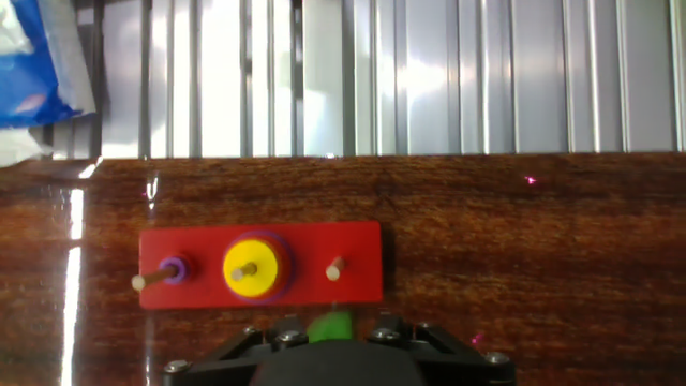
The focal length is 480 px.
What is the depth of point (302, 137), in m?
0.36
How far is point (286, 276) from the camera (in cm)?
33.2
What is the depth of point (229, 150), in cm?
36.8
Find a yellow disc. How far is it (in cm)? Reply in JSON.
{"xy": [251, 251], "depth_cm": 32.0}
